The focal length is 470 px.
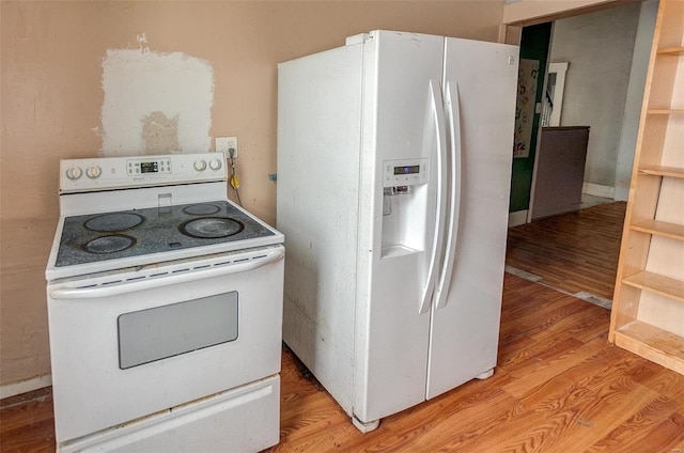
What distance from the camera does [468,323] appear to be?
2.17 meters

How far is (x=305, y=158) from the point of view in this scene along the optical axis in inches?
85.4

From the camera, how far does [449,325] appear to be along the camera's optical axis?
209 cm

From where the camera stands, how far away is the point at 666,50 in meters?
2.39

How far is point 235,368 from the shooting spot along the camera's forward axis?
1.66 metres

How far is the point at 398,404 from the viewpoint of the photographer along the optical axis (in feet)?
6.60

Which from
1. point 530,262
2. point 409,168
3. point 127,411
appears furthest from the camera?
point 530,262

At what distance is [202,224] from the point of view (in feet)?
5.92

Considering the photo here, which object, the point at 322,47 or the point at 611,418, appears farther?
the point at 322,47

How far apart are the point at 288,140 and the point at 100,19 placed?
0.92 m

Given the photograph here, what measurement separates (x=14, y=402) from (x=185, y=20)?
1842 mm

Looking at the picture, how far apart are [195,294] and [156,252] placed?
0.18m

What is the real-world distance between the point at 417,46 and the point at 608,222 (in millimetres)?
4970

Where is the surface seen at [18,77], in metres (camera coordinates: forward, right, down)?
(1.84, -1.25, -0.58)

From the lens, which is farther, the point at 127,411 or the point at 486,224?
the point at 486,224

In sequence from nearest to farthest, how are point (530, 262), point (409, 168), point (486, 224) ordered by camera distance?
1. point (409, 168)
2. point (486, 224)
3. point (530, 262)

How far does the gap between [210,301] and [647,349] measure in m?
2.39

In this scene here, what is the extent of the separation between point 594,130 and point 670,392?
239 inches

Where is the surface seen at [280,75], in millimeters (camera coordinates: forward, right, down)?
(2346, -304, -748)

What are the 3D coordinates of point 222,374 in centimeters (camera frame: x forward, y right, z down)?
(163, -41, 51)

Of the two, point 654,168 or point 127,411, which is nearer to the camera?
point 127,411

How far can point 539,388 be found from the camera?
2307 millimetres

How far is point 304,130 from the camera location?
215 cm
